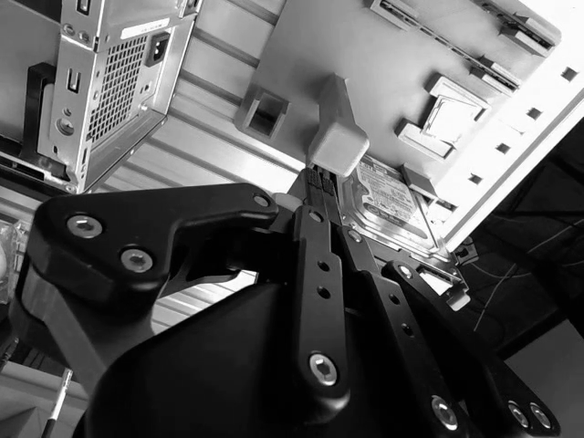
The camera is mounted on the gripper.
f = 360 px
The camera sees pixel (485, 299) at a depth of 1550 mm.
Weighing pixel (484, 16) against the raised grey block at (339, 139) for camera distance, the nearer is the raised grey block at (339, 139).
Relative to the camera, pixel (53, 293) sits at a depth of 70 mm.
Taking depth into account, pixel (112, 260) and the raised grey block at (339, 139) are 166 mm apart.
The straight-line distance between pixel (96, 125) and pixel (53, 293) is 204 mm.
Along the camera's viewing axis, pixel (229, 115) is 357 mm out.
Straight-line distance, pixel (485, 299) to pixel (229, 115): 1566 mm.
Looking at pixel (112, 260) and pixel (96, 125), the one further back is pixel (96, 125).
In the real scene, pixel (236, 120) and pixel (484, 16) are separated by 232 mm, point to point.
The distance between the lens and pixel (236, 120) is 357 mm.
